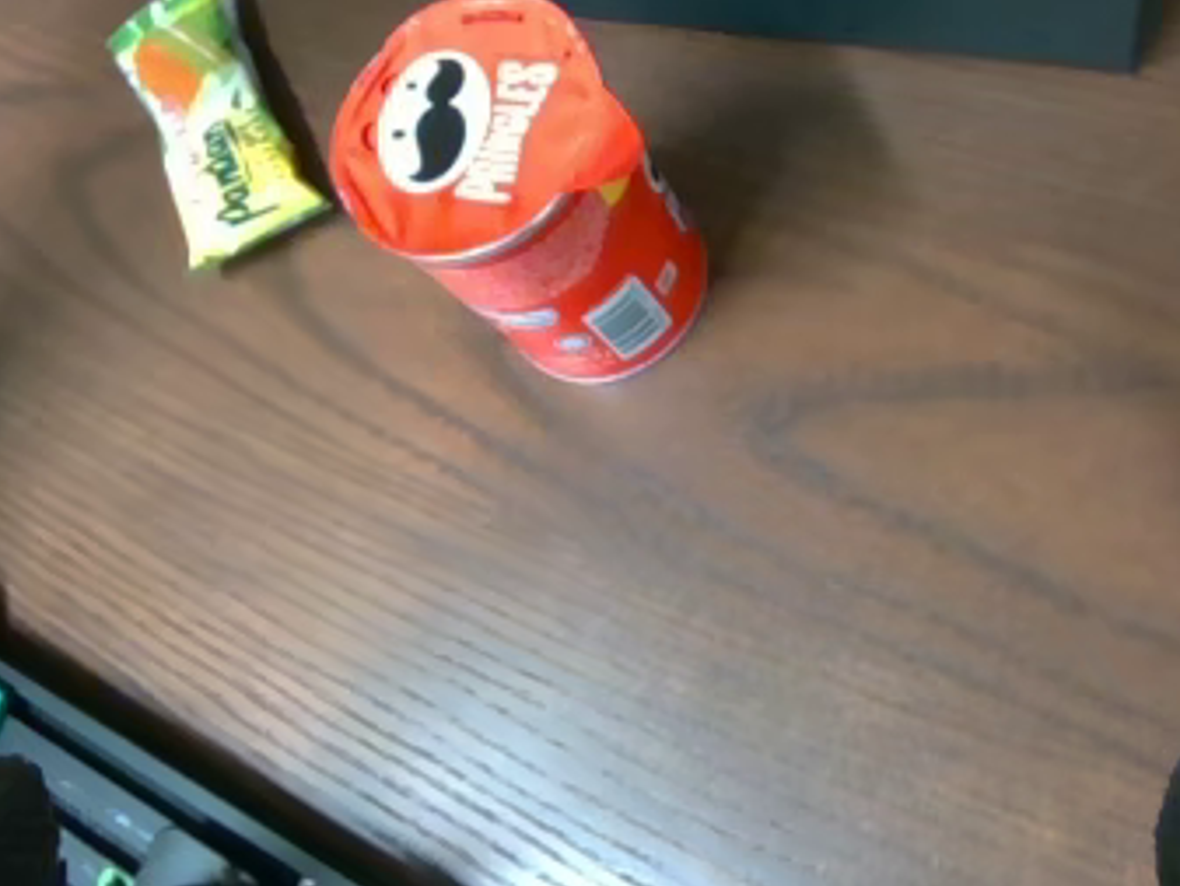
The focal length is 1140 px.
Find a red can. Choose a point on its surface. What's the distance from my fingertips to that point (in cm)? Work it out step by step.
Where the fingertips would meet: pixel (589, 843), depth ~ 9.5 cm
Red can: pixel (498, 180), depth ~ 26.2 cm
Ahead = object depth - fingertip depth = 26.2 - 9.5 = 16.7 cm
Right of the fingertips ~ -2.1 cm
Down from the fingertips ~ -9.1 cm
Distance = sqrt(ahead**2 + right**2 + down**2) = sqrt(16.7**2 + (-2.1)**2 + (-9.1)**2) = 19.1 cm
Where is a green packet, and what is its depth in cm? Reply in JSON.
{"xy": [176, 47], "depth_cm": 42.4}
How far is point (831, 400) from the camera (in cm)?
32.2
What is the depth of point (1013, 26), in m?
0.31
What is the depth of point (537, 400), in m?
0.35
